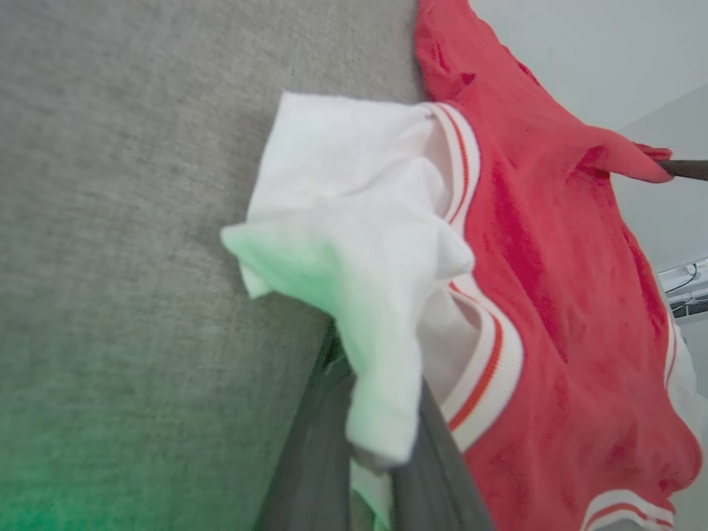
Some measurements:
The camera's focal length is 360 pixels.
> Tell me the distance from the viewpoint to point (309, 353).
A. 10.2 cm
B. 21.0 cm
A.
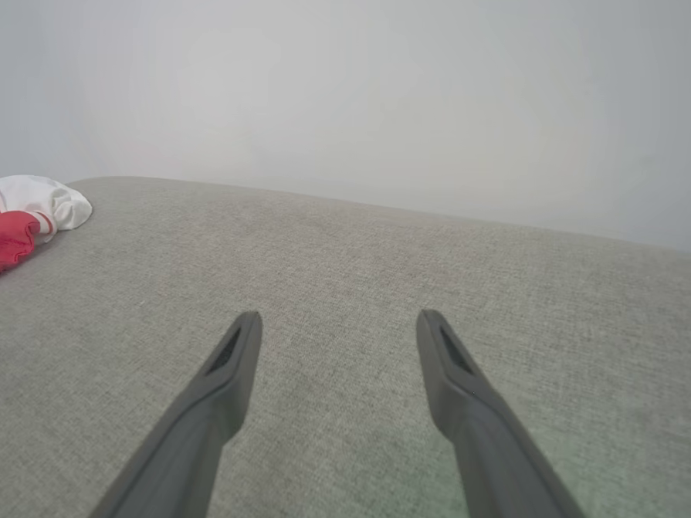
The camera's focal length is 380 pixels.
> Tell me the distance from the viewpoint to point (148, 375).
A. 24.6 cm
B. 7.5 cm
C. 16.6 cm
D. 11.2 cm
C.
